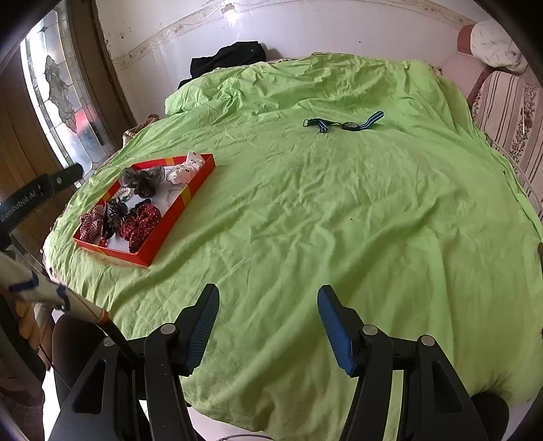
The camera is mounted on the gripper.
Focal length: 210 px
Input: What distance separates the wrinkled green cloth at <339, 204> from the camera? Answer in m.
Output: 0.284 meters
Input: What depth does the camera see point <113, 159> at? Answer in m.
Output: 0.598 meters
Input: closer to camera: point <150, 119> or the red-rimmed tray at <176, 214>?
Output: the red-rimmed tray at <176, 214>
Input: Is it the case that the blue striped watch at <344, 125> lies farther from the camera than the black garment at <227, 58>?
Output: no
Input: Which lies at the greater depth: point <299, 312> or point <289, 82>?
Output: point <289, 82>
